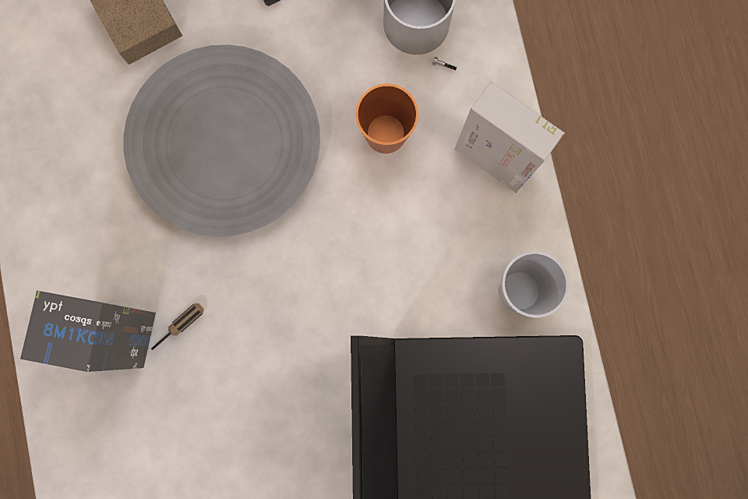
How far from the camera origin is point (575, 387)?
98.1cm

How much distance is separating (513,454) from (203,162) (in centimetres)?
53.0

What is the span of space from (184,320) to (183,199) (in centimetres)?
15.2

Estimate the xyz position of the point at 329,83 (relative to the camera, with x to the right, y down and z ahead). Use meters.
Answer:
(-0.057, -0.215, 1.042)

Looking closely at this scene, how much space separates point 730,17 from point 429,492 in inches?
63.44

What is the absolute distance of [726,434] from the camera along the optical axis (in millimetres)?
1895

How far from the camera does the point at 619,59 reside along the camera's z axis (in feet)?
6.601

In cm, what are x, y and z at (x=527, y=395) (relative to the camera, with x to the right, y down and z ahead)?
(18.8, 17.9, 97.9)

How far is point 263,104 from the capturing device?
3.392 ft

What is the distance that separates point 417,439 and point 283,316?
22.4cm

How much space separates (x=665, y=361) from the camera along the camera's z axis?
1.917 m

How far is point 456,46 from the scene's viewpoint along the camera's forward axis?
1.048 m

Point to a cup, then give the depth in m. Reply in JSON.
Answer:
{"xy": [534, 284], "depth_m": 1.005}

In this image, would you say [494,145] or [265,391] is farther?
[265,391]

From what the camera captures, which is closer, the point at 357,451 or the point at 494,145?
the point at 357,451

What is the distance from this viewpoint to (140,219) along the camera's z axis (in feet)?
3.342

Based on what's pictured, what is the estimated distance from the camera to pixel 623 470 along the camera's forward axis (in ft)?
3.215
